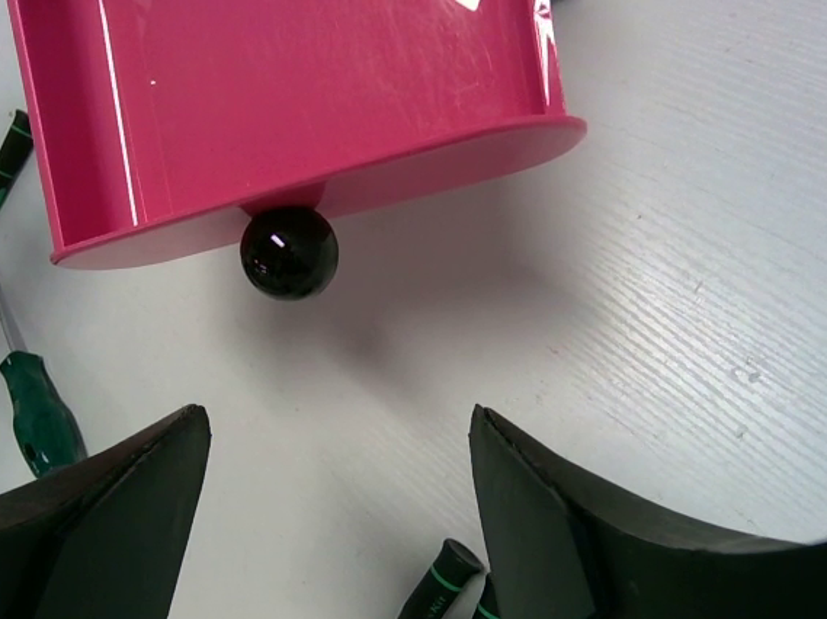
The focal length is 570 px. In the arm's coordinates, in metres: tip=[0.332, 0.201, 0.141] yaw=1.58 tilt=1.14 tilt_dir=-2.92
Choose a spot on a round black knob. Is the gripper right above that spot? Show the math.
Round black knob: at (289, 250)
Spot straight below the gripper: (460, 444)
Offset right in the picture ≈ -0.017 m
Offset up in the picture ≈ 0.049 m
Picture right, in the arm's axes = (cos(yaw), sin(yaw)) = (cos(1.58), sin(1.58)) = (-0.009, 1.000)
Picture up, in the arm's axes = (-sin(yaw), cos(yaw)) = (-1.000, -0.009)
Move = offset right · picture right + offset up · picture up = -0.017 · (-0.009, 1.000) + 0.049 · (-1.000, -0.009) = (-0.049, -0.017) m
New position = tip + move = (0.332, 0.201) + (-0.049, -0.017) = (0.283, 0.184) m
Length of the move = √((-0.049)² + (-0.017)²) = 0.052 m
Lined up (within 0.02 m)? 0.052 ≥ 0.02, so no
